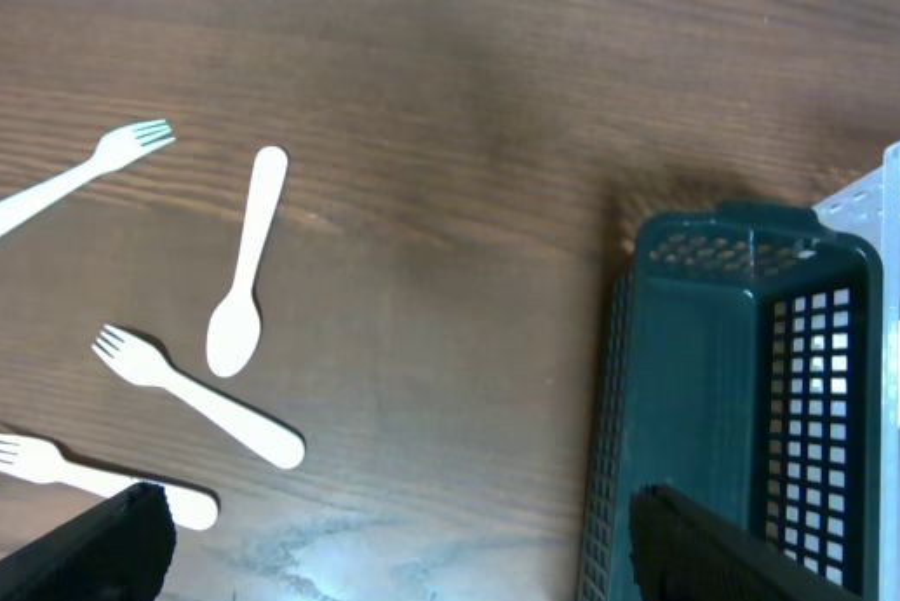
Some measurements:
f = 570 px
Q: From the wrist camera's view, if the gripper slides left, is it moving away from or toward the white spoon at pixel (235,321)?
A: Toward
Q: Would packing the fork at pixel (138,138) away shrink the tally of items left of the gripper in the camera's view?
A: Yes
